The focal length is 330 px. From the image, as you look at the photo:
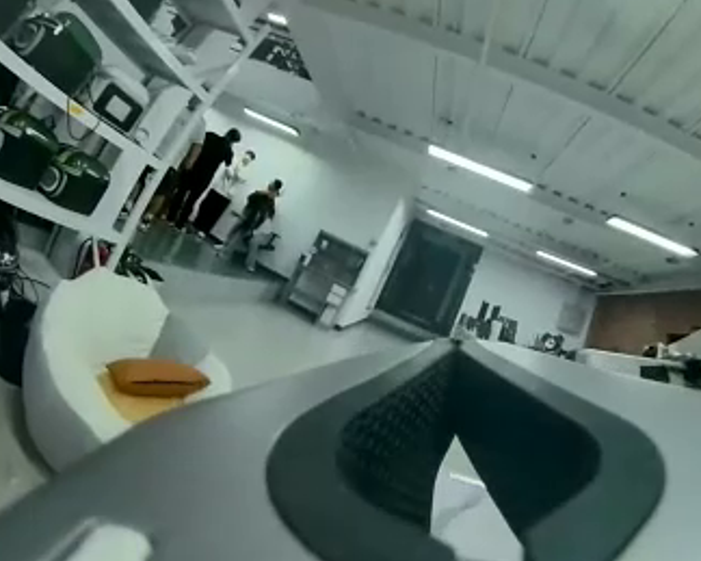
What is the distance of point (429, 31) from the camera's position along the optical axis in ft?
6.37

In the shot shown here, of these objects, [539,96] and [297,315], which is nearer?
[539,96]

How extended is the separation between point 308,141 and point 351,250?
2.11 meters

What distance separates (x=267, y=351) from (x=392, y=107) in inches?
117.37

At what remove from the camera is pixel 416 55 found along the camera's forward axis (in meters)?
2.40

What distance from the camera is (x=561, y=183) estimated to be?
3.25 metres

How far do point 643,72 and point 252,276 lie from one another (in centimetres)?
487.0

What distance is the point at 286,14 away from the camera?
2.31 meters

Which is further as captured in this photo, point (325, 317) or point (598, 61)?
point (325, 317)

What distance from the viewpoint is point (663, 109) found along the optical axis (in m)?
1.42

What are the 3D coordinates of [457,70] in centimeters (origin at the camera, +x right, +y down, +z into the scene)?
(85.3, -179.6, 231.3)

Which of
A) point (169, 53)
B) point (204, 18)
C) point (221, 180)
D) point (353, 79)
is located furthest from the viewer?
point (221, 180)

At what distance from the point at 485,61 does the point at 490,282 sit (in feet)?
14.04

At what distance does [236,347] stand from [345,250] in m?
2.69

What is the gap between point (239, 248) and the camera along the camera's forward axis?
522.2 cm

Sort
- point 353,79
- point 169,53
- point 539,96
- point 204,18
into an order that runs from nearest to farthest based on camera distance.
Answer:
point 169,53, point 204,18, point 539,96, point 353,79

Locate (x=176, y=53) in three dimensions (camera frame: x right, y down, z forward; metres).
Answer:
(-0.972, -1.058, 1.406)

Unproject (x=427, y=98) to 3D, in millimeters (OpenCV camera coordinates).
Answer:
(727, -1868, 2965)

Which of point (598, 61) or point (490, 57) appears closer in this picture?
point (598, 61)

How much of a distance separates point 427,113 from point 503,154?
3.414 feet

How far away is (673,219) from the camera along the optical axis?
103.40 inches

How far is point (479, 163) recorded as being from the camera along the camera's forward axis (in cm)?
302.7

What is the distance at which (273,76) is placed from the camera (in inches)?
181.29
